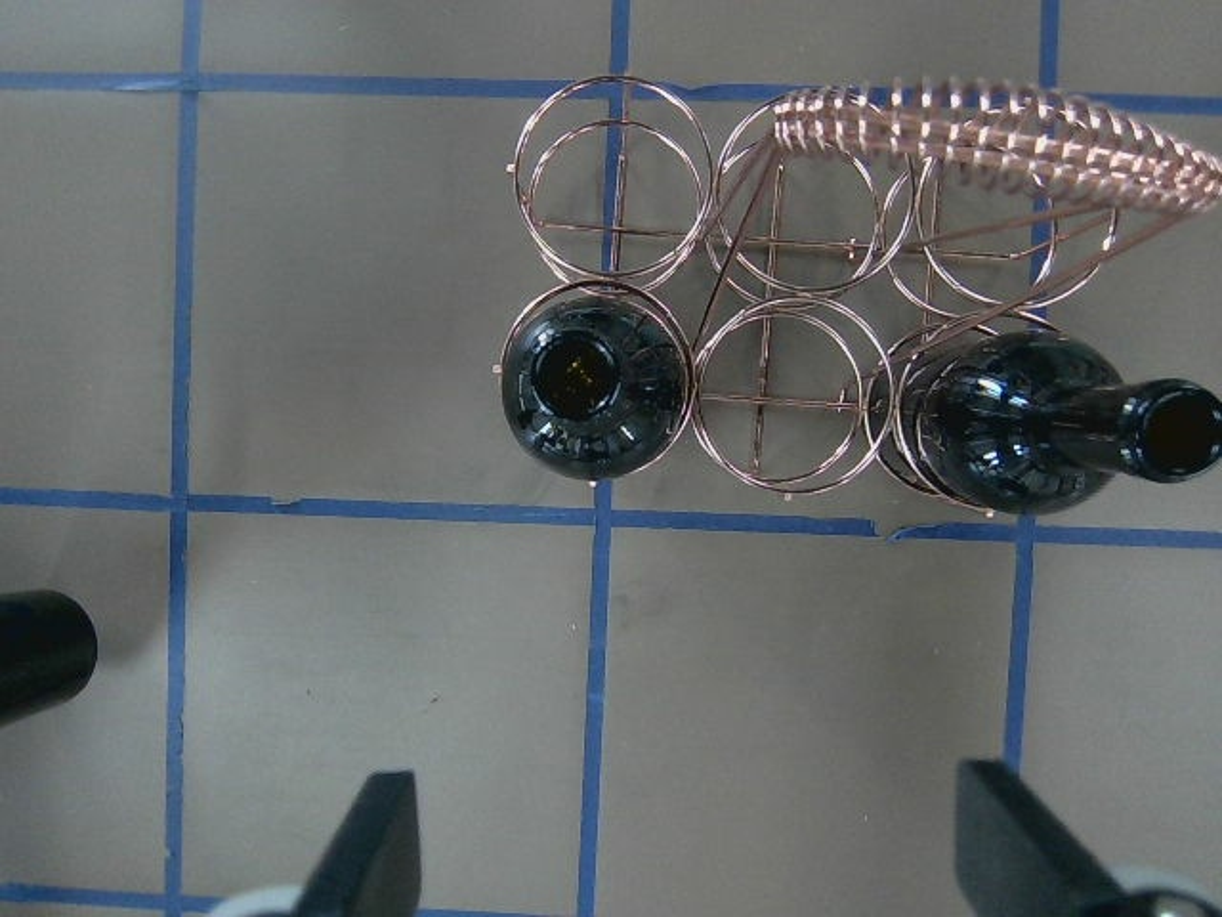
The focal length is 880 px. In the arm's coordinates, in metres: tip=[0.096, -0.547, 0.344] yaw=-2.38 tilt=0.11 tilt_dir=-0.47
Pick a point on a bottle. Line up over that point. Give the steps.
Bottle: at (1020, 421)
Spot straight below the gripper: (662, 567)
Offset right in the image ≈ 0.127 m
Offset up in the image ≈ 0.071 m
Image right, in the arm's axes = (cos(yaw), sin(yaw)) = (cos(-2.38), sin(-2.38)) = (-0.724, -0.690)
Image up, in the arm's axes = (-sin(yaw), cos(yaw)) = (0.690, -0.724)
Move = offset right · image right + offset up · image up = 0.127 · (-0.724, -0.690) + 0.071 · (0.690, -0.724) = (-0.043, -0.139) m
Target = tip + move = (0.096, -0.547) + (-0.043, -0.139) = (0.053, -0.686) m
Length of the move = √((-0.043)² + (-0.139)²) = 0.145 m
Lined up before moving (within 0.02 m)? 0.145 ≥ 0.02, so no
